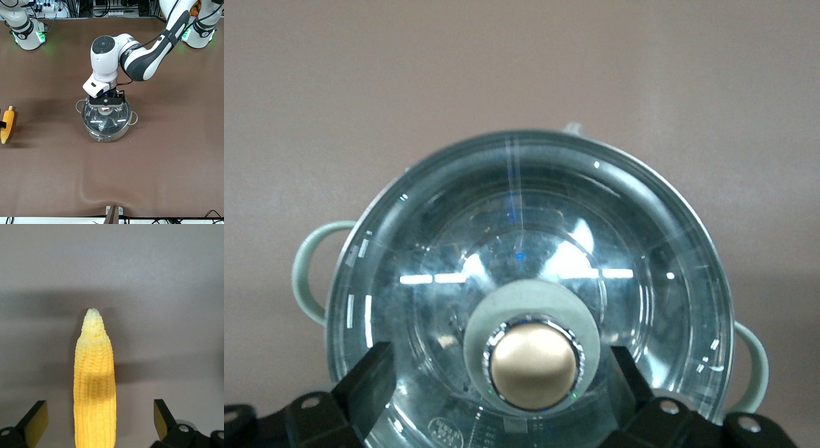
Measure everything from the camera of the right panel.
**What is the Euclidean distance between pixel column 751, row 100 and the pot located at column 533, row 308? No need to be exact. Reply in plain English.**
Roughly 13 inches.

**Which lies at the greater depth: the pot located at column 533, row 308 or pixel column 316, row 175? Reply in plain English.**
That would be pixel column 316, row 175.

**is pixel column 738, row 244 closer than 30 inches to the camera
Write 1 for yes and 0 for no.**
1

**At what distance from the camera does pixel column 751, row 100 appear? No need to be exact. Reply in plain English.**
Roughly 14 inches.

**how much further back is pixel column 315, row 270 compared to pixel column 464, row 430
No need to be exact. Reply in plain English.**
by 6 inches

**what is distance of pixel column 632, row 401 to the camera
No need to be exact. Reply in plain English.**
I'd say 5 inches.

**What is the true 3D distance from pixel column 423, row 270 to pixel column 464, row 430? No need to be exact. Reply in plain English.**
approx 4 inches

